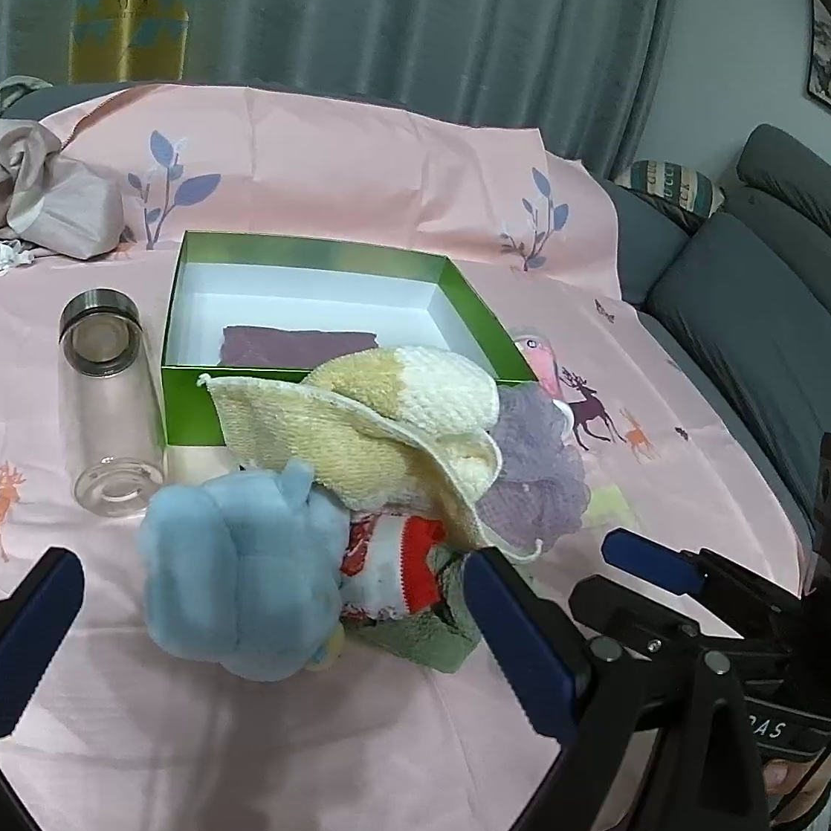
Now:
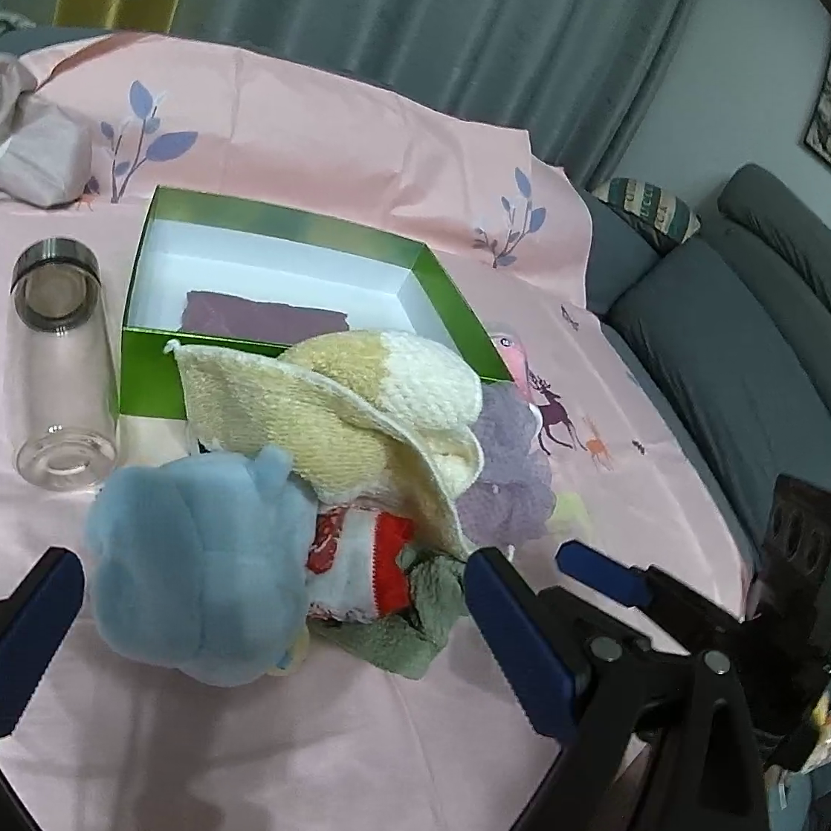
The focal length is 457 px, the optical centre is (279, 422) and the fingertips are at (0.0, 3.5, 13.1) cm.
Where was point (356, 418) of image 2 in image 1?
[369, 429]
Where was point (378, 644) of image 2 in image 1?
[411, 639]
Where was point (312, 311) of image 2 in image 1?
[344, 334]
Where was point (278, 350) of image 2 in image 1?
[301, 374]
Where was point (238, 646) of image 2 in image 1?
[271, 643]
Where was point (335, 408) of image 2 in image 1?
[350, 422]
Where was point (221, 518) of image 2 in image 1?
[253, 529]
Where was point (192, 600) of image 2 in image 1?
[229, 604]
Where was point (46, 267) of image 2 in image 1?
[90, 316]
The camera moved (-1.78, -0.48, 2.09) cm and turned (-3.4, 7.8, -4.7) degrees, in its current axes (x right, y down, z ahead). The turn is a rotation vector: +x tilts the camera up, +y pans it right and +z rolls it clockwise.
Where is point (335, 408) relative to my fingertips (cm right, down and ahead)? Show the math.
Same point in image 1: (350, 422)
Lens distortion: small
With the camera's turn undone = (350, 422) rotated by (3.4, -7.8, 4.7) degrees = (288, 398)
Shift in x = 288 - 335 = -47 px
Pixels from centre = 288 - 279 = 9 px
Depth = (focal length * move right - pixels from centre * move ahead) / shift = (457 * (-1.78) - 9 * 2.09) / (-47) = (-813.46 - 18.81) / (-47) = -832.27 / (-47) = 17.7 cm
Right of the camera = (x - centre x) * depth / focal length = (335 - 279) * 17.7 / 457 = 2.2 cm
Down from the camera = (y - centre y) * depth / focal length = (408 - 422) * 17.7 / 457 = -0.5 cm
Offset = (right, down, depth) - fingertips = (2.2, -0.5, 17.7) - (0.0, 3.5, 13.1) = (2.2, -4.0, 4.6) cm
Would the fingertips close on that exact spot? no
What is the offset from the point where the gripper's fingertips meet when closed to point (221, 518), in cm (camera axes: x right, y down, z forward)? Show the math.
Same point in image 1: (253, 529)
Lens distortion: small
With the camera's turn undone = (253, 529) rotated by (3.4, -7.8, 4.7) degrees = (183, 497)
Shift in x = 183 - 221 = -38 px
Pixels from centre = 183 - 279 = -96 px
Depth = (focal length * move right - pixels from centre * move ahead) / shift = (457 * (-1.78) - (-96) * 2.09) / (-38) = (-813.46 - (-200.64)) / (-38) = -612.82 / (-38) = 16.1 cm
Right of the camera = (x - centre x) * depth / focal length = (221 - 279) * 16.1 / 457 = -2.0 cm
Down from the camera = (y - centre y) * depth / focal length = (518 - 422) * 16.1 / 457 = 3.4 cm
Offset = (right, down, depth) - fingertips = (-2.0, 3.4, 16.1) - (0.0, 3.5, 13.1) = (-2.0, -0.1, 3.0) cm
Would the fingertips close on that exact spot? no
